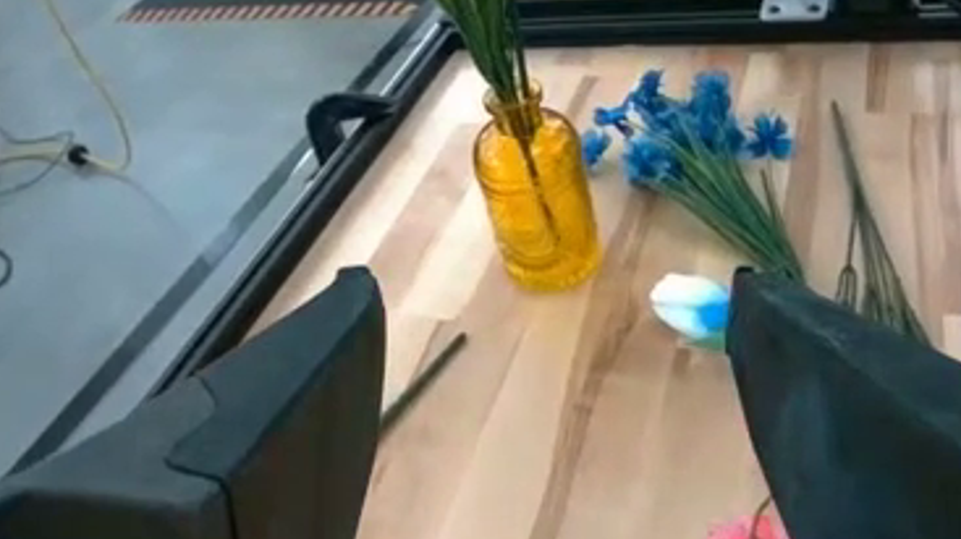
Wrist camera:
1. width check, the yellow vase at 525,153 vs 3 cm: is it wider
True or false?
True.
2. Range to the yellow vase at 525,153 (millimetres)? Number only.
482
